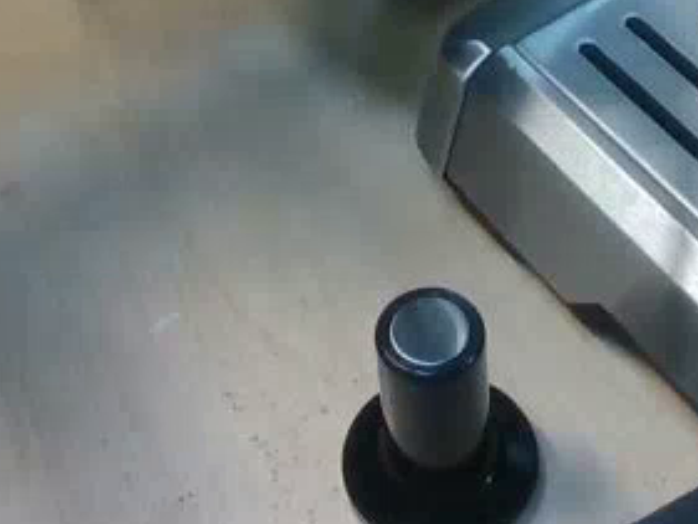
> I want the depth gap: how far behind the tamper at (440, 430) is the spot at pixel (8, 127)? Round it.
5 inches.
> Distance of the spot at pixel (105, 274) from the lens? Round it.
17 inches.
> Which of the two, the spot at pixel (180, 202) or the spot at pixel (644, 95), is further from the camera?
The spot at pixel (180, 202).
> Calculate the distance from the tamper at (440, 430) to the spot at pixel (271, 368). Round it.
3 inches.
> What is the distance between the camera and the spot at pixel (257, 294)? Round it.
17 inches.
